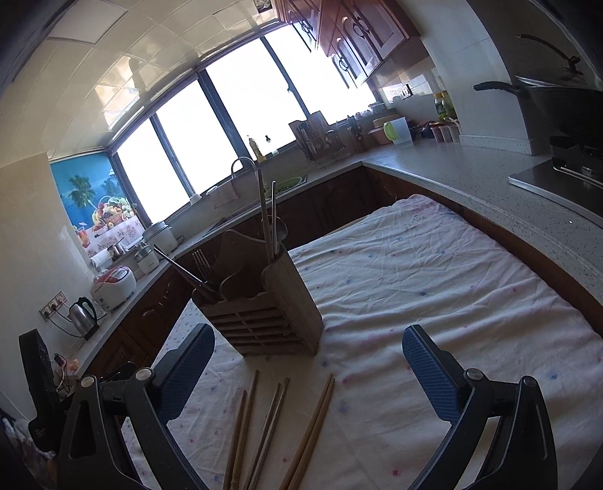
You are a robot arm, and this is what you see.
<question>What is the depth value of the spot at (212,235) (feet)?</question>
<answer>Depth: 4.7 feet.</answer>
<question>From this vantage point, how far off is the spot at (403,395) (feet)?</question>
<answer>I'd say 0.6 feet.</answer>
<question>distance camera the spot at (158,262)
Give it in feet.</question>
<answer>Around 5.1 feet.</answer>
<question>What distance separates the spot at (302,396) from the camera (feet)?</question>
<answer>Around 0.8 feet.</answer>
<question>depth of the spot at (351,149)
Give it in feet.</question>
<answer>5.1 feet, roughly.</answer>
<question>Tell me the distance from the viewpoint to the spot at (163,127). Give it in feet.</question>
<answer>Maybe 5.7 feet.</answer>
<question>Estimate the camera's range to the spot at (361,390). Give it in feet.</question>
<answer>Roughly 0.7 feet.</answer>
